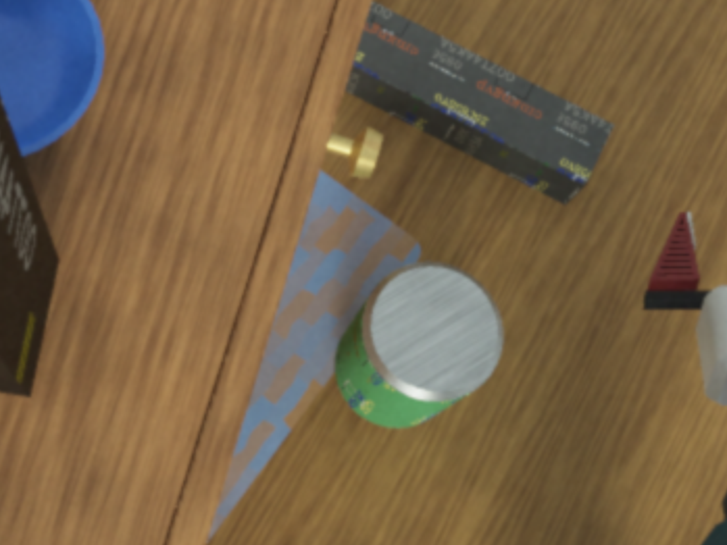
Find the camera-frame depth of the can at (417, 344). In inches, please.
22.1 inches
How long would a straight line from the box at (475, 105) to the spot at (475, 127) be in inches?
0.6 inches
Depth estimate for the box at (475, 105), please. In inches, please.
27.0 inches
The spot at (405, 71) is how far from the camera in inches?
26.9 inches
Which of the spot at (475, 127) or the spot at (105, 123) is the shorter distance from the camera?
the spot at (105, 123)
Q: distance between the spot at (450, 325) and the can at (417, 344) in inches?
0.8 inches
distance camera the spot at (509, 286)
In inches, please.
27.5 inches
